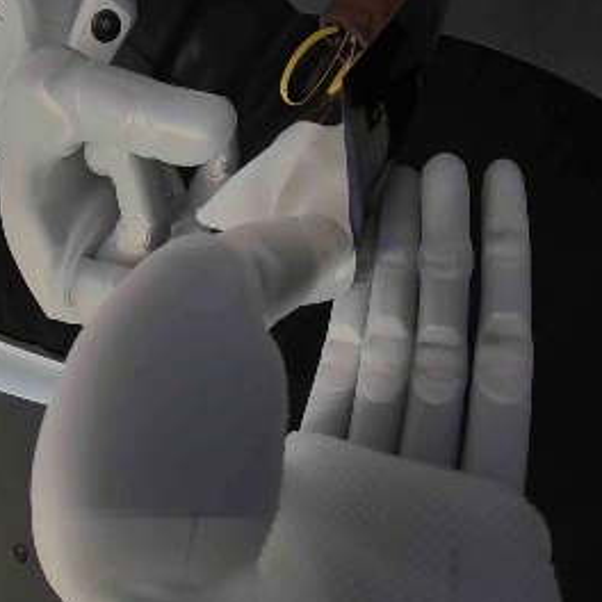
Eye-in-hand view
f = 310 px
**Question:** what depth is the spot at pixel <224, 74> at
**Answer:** Roughly 96.5 centimetres.

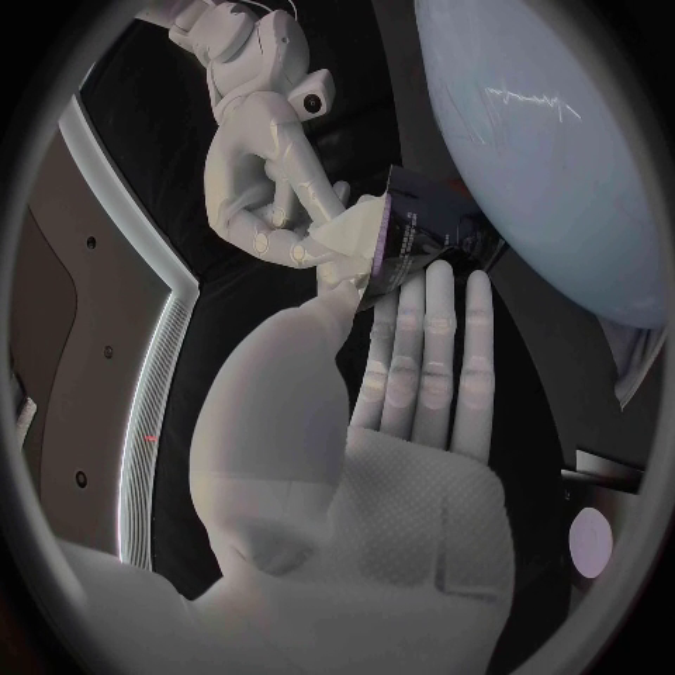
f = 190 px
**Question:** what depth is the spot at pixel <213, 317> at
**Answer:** Roughly 110.7 centimetres.

